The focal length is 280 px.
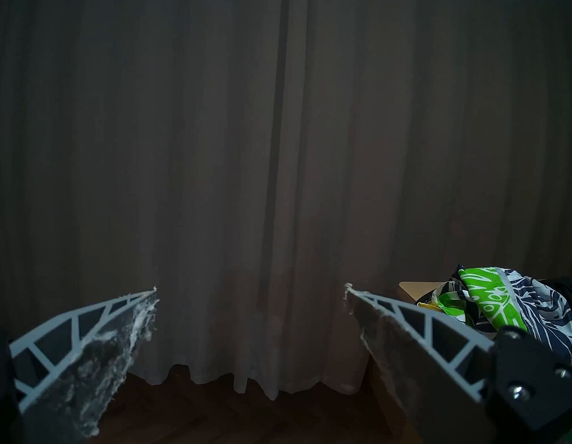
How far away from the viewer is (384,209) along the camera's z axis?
1024 millimetres

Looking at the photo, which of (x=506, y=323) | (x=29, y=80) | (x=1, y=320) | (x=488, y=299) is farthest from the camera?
(x=1, y=320)

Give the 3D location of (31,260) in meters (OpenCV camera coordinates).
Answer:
(-1.020, 0.159, 0.923)

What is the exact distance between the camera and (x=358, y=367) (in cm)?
113.4

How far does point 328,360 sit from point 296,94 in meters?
1.057

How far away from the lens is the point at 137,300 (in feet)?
0.290

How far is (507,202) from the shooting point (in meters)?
1.097

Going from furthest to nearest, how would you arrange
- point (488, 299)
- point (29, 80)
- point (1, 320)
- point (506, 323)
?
point (1, 320)
point (29, 80)
point (488, 299)
point (506, 323)

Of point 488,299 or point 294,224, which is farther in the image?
point 294,224

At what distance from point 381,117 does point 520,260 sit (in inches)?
35.95

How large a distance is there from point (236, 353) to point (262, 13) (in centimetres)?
124.5

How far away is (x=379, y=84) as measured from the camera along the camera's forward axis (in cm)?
92.9

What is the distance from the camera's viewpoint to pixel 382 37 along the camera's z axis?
2.939 feet

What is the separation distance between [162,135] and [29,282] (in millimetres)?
854

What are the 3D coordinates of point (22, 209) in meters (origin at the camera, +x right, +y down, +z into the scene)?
(-1.019, -0.046, 0.878)

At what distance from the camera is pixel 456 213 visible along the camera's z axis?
1104 millimetres

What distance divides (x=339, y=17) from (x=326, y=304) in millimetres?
1036

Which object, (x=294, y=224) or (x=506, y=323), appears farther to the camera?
(x=294, y=224)

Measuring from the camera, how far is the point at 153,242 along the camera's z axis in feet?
3.103

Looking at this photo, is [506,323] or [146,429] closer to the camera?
[506,323]

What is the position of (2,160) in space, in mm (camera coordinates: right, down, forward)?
(-1083, -236, 818)

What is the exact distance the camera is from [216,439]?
881 mm

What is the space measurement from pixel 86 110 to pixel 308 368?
131.0cm
